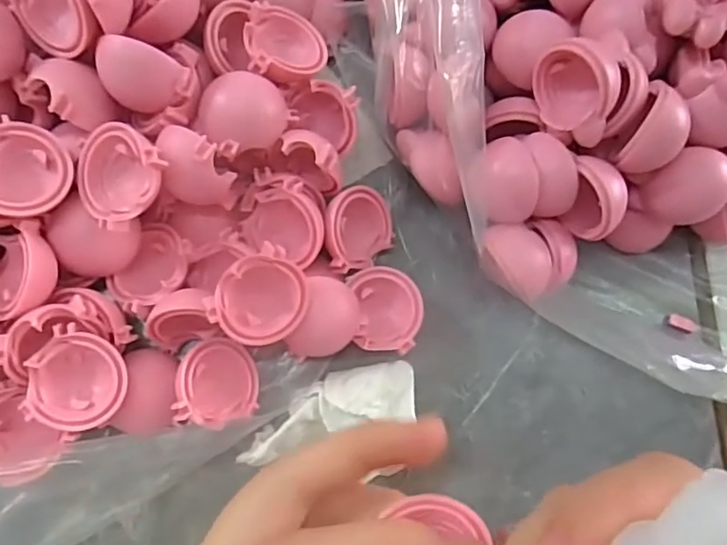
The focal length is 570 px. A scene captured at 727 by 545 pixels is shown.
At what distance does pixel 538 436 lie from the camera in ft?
0.716

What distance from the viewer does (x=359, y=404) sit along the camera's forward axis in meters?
0.199

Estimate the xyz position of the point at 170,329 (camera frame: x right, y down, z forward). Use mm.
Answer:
(-67, 20, 196)

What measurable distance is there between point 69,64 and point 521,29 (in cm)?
15.1

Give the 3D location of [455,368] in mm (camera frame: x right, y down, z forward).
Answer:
(35, 37, 221)

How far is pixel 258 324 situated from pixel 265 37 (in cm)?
10.4

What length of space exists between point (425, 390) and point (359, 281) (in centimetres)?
5.0

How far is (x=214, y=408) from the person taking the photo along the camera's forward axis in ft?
0.630

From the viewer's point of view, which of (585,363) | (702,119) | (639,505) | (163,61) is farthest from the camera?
(585,363)

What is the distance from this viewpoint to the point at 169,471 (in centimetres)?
19.2

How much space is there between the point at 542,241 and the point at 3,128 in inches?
7.01

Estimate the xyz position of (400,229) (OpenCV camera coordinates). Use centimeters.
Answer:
(1.4, -1.7, 22.6)

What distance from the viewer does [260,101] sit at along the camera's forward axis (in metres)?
0.191

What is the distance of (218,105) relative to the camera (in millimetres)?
186

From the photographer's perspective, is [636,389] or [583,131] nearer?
[583,131]

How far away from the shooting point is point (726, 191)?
0.658 feet

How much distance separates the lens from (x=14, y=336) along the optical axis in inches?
6.68

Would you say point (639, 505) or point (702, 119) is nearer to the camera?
point (639, 505)

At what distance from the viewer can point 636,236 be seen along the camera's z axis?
0.226 meters

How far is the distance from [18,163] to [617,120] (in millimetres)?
193

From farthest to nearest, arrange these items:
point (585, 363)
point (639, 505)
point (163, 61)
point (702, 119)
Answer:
1. point (585, 363)
2. point (702, 119)
3. point (163, 61)
4. point (639, 505)

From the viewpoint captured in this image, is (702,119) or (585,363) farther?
(585,363)

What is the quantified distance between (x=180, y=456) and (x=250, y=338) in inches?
2.00
